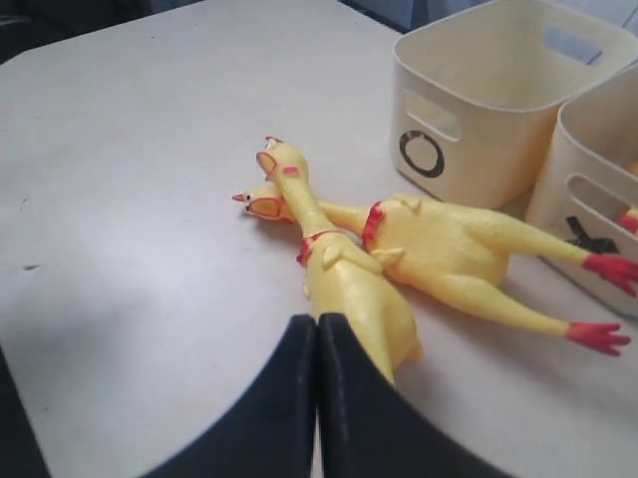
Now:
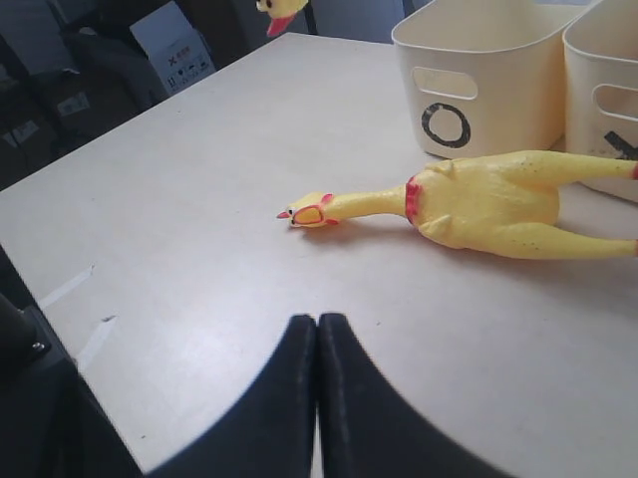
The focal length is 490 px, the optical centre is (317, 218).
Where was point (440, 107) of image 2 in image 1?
[421, 135]
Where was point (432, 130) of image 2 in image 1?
[407, 153]
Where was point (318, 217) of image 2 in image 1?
[275, 212]
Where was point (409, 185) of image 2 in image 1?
[373, 209]
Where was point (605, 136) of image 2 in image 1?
[567, 218]
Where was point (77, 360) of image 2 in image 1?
out of view
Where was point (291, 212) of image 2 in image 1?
[249, 198]
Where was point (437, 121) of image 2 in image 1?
[414, 147]
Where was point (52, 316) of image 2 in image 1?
out of view
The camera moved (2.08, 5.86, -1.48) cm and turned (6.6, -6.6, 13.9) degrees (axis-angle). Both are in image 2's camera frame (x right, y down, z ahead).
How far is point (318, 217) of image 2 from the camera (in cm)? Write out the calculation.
In image 1: (275, 212)
Lens distortion: small
With the camera's turn undone = (275, 212) rotated by (-6.6, 6.6, -13.9) degrees = (338, 272)
Parallax in y = 272 − 217 = 55 px
Pixels from centre = 272 − 218 = 54 px
Depth = (focal length × move down − pixels from centre × move ahead) ÷ parallax = (490 × 5.86 − 54 × (-1.48)) ÷ 55 = (2871.4 − (-79.92)) ÷ 55 = 2951.32 ÷ 55 = 53.7 cm
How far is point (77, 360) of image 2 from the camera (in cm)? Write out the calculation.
In image 1: out of view, so can't triangulate
Depth by eye ≈ 49.2 cm
